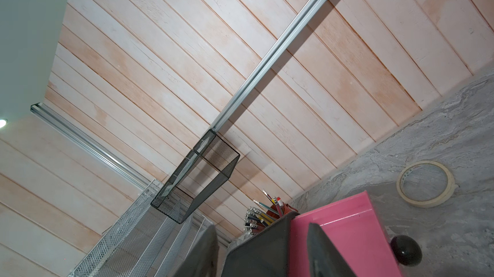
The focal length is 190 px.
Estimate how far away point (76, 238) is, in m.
0.635
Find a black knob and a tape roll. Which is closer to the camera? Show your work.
Black knob: at (406, 250), depth ≈ 22.4 cm
Tape roll: at (435, 201), depth ≈ 33.7 cm
Comparison: 22.4 < 33.7
Closer to the camera: black knob
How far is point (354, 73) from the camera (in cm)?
51.2
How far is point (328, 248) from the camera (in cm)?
7.3
